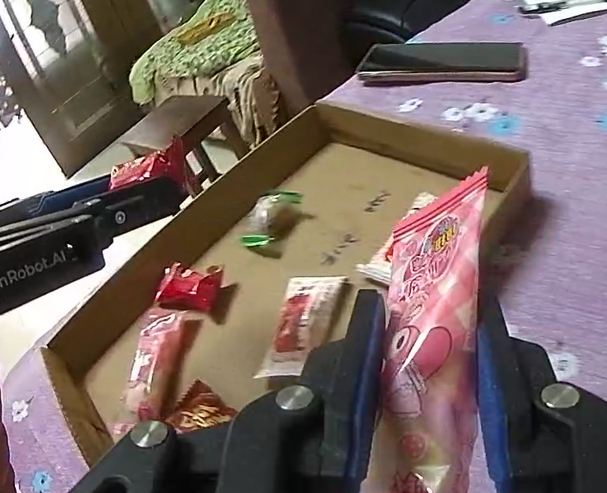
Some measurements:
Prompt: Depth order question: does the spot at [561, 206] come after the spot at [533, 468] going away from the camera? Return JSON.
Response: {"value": true}

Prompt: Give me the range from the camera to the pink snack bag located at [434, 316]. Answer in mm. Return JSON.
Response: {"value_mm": 110}

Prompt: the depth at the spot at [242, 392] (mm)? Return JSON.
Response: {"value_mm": 271}

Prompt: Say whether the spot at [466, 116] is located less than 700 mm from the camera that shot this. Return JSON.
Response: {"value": true}

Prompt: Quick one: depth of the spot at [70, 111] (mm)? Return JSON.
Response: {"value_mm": 2822}

